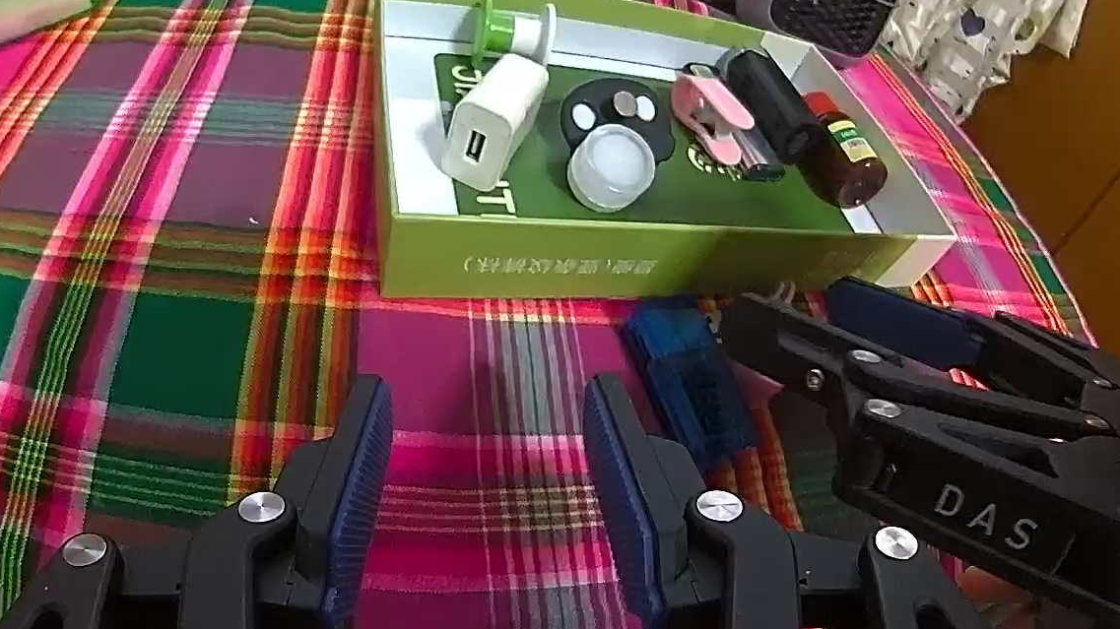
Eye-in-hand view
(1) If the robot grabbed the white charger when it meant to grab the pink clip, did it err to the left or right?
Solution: left
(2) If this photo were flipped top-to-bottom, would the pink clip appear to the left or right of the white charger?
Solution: right
